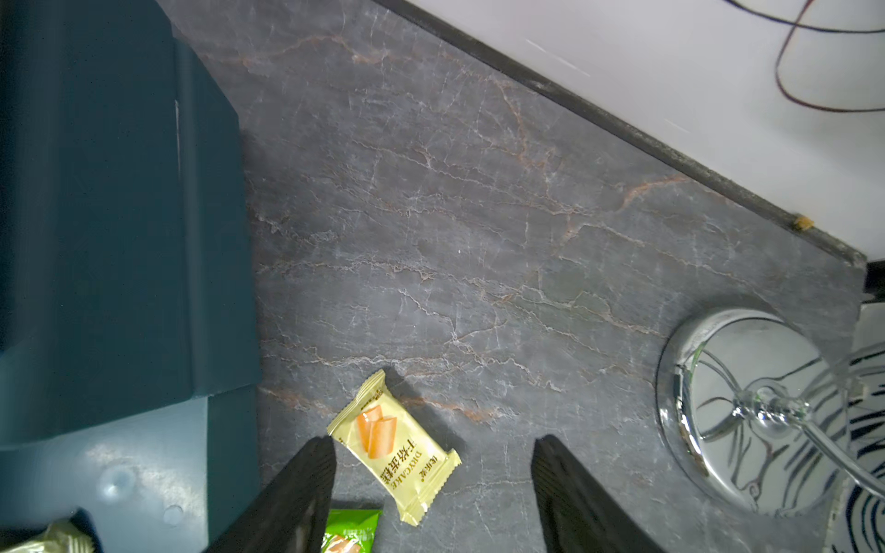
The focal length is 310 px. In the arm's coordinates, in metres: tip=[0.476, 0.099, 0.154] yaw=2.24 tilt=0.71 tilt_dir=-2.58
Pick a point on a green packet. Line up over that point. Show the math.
Green packet: pixel (351, 525)
Where the gripper would land: (417, 394)
Gap right in the image ≈ -0.042 m
Gap up in the image ≈ -0.075 m
Image right, in the arm's axes = (cos(yaw), sin(yaw)) = (cos(2.24), sin(2.24)) = (-0.620, 0.784)
Image up, in the arm's axes = (-sin(yaw), cos(yaw)) = (-0.784, -0.620)
Move = gap right × image right + gap up × image up = -0.042 × (-0.620, 0.784) + (-0.075) × (-0.784, -0.620) = (0.085, 0.014) m
New position = tip + move = (0.476, 0.099) + (0.085, 0.014) = (0.561, 0.113) m
Length of the move = √(0.085² + 0.014²) = 0.086 m
Already lined up (within 0.02 m)? 0.086 ≥ 0.02, so no
